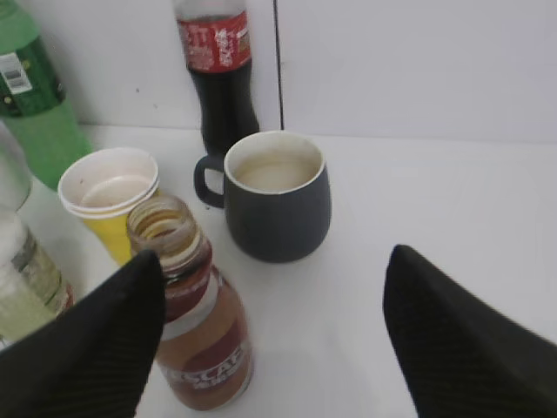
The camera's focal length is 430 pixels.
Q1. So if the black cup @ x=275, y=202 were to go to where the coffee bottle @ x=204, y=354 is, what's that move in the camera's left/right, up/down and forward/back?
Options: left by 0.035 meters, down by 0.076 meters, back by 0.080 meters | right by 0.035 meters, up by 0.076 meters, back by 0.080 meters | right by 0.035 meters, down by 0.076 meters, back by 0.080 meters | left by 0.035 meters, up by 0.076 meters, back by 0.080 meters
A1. left by 0.035 meters, down by 0.076 meters, back by 0.080 meters

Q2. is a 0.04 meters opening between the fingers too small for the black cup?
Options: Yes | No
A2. Yes

